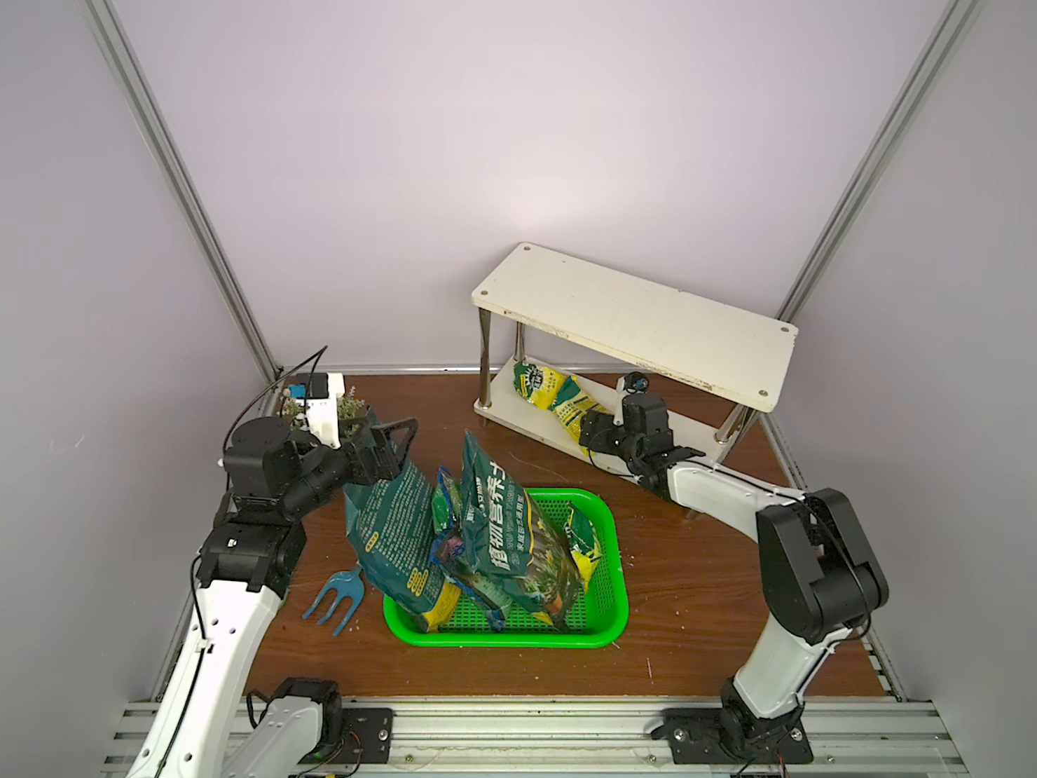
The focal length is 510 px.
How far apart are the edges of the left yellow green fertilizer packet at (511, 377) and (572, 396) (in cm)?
12.9
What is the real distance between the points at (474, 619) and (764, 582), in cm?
48.2
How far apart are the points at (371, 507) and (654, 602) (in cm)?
52.1
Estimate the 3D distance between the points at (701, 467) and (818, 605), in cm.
21.0
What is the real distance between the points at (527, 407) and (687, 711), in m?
0.589
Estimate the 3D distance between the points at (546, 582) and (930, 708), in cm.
61.7
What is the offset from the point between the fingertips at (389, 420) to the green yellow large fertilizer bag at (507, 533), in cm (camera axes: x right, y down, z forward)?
16.2, 16.3, 3.1
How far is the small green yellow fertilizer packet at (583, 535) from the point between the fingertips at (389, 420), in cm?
38.2
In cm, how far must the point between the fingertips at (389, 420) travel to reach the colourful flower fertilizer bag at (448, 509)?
18.0
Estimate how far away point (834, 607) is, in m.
0.484
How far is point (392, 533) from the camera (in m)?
0.724
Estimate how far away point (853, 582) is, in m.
0.458
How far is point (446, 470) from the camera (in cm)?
79.0
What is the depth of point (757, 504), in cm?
53.6
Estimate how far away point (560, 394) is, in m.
1.042
